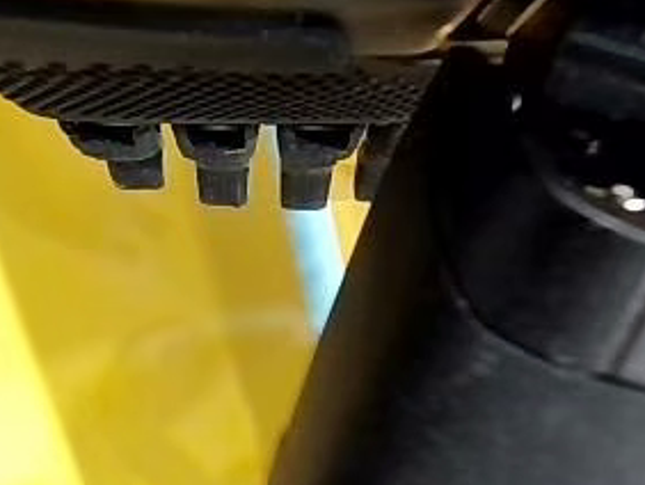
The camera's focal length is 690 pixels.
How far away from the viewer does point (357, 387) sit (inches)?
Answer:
Point (357, 387) appears at a camera distance of 2.7 in.
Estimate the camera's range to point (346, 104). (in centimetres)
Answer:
The range from the camera to point (346, 104) is 9.1 cm.
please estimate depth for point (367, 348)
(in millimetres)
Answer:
Relative to the camera, point (367, 348) sits at a depth of 67 mm.
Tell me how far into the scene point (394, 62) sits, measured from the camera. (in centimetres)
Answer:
Point (394, 62) sits 7.1 cm from the camera.
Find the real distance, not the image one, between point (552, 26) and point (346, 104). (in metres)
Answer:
Point (552, 26) and point (346, 104) are 0.034 m apart.
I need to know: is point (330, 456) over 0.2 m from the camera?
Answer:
no
